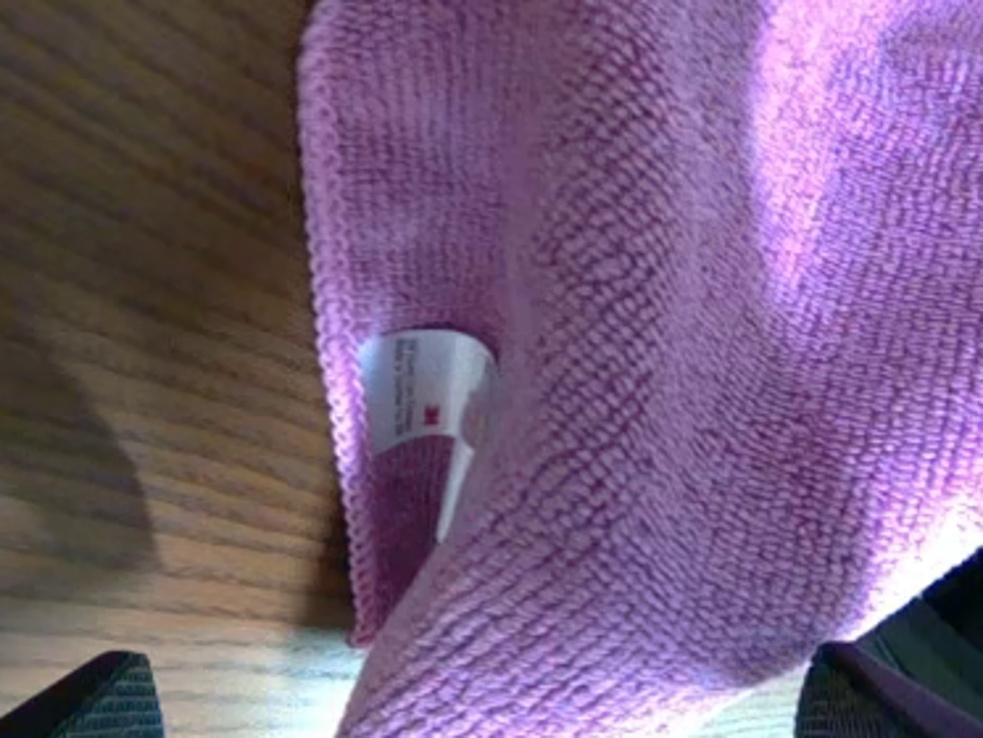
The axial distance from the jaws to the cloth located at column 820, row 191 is 48 mm.
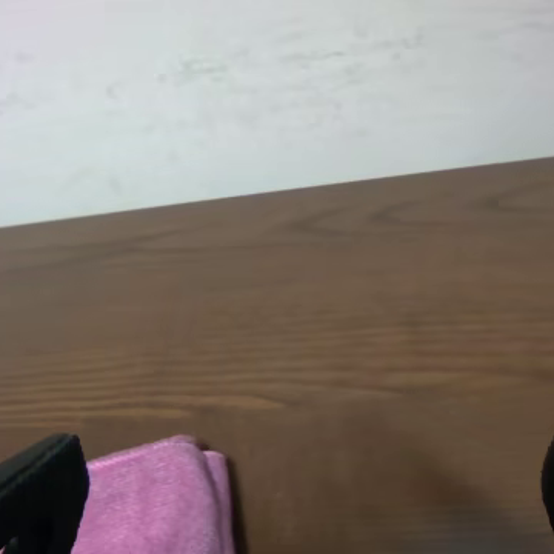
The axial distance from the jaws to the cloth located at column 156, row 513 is 96 mm.
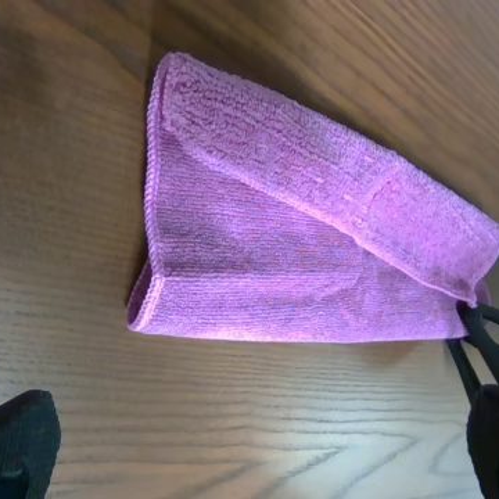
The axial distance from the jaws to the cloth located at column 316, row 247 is 156 mm.
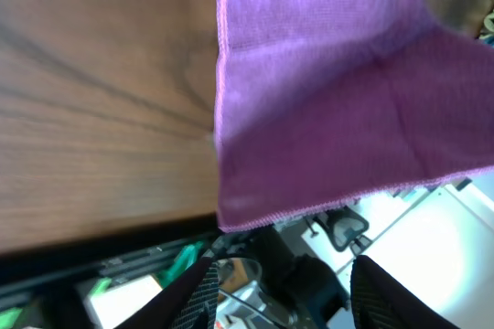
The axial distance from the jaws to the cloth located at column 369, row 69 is 177 mm.
